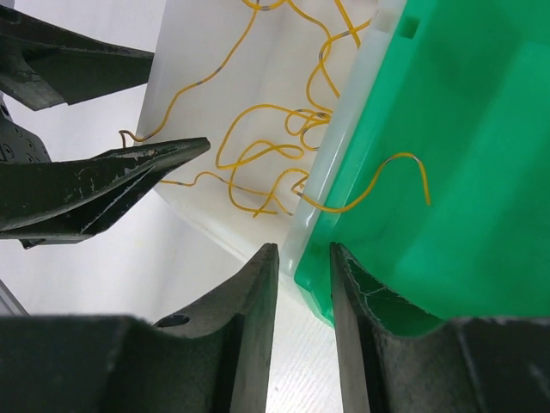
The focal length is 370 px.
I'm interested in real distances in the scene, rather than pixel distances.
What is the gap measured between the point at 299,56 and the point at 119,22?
19.4 cm

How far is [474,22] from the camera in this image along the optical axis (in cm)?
14.5

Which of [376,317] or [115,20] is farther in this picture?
[115,20]

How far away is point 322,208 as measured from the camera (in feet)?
0.47

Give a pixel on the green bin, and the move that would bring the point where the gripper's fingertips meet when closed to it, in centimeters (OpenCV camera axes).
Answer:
(528, 172), offset (11.0, -3.4, 1.8)

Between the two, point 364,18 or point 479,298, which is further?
point 364,18

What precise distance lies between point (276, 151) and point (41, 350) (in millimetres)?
221

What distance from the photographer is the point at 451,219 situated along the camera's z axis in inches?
7.45

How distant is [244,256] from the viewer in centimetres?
22.5

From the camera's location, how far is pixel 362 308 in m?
0.08

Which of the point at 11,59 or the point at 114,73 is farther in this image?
the point at 114,73

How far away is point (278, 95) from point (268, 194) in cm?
6.6

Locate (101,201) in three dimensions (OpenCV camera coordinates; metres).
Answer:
(-0.083, -0.002, 0.187)

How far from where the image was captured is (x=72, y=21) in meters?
0.37

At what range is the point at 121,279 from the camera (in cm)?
37.0

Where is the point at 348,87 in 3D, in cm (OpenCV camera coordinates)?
(2.8, -4.5, 13.8)

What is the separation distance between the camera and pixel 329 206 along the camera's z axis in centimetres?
14.5

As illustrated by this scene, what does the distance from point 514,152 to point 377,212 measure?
0.242 ft
